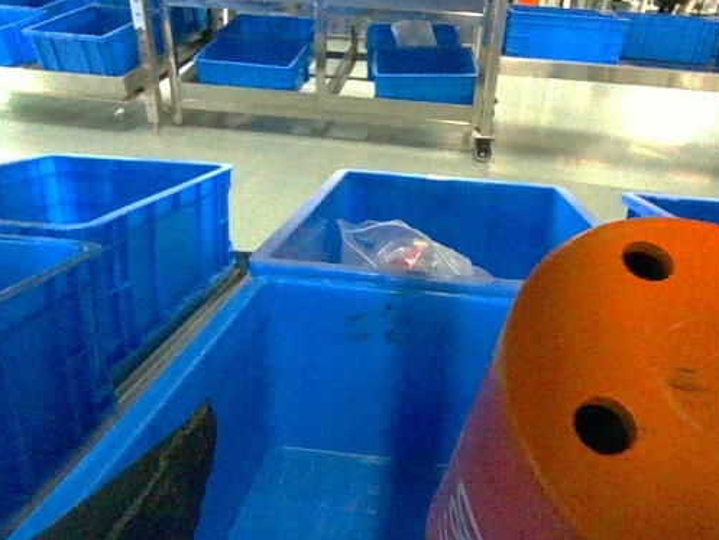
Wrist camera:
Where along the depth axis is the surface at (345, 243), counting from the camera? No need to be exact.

710 mm from the camera.

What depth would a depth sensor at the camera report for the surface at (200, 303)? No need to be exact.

The depth is 838 mm.

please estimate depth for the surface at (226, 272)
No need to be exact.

I'd say 927 mm.

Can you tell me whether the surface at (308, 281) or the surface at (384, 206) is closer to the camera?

Pretty sure it's the surface at (308, 281).

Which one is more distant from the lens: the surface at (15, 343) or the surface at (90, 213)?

The surface at (90, 213).

